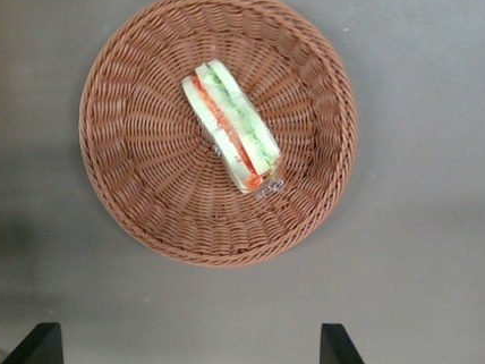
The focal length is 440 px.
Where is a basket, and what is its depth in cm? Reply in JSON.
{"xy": [145, 143], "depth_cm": 51.5}
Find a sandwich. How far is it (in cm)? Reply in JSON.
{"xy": [235, 127], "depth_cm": 41.9}
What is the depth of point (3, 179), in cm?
55.2
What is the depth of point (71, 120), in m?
0.53
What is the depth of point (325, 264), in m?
0.55
